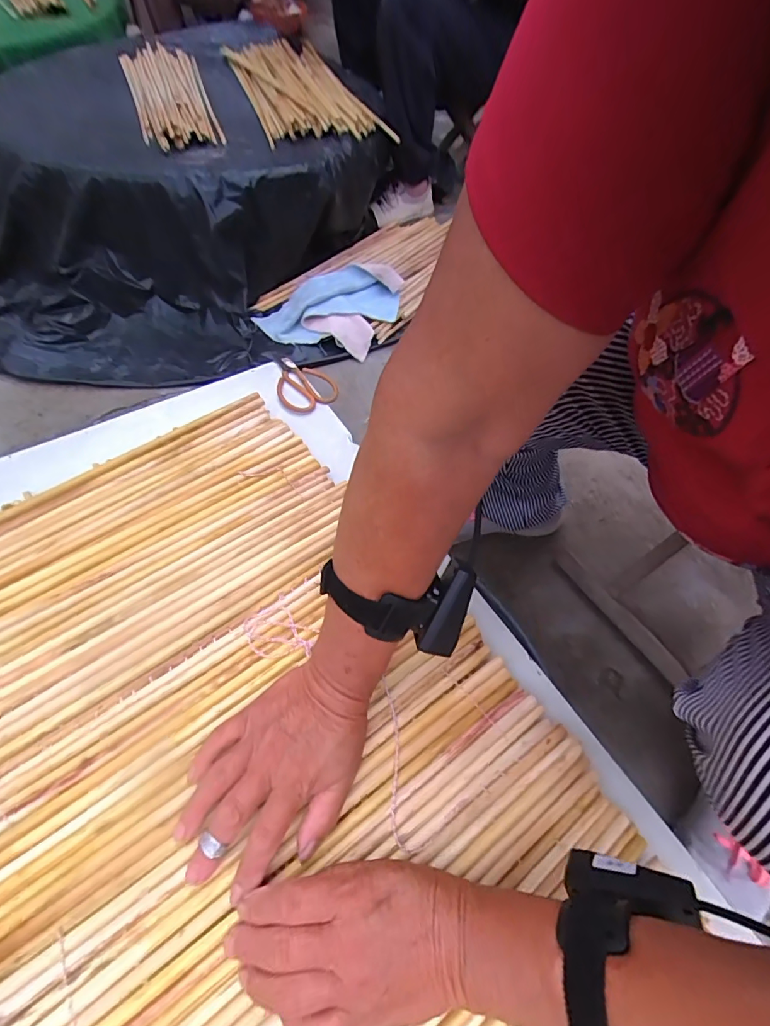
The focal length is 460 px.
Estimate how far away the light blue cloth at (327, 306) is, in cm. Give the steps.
Endpoints: (251, 317), (397, 316)
Real span ~ 31.1 cm
Span in the image = sqrt((397 - 251)**2 + (317 - 316)**2) = 146 px
Distance from the camera = focal length * real span / span in the image = 460 * 31.1 / 146 = 98.0 cm
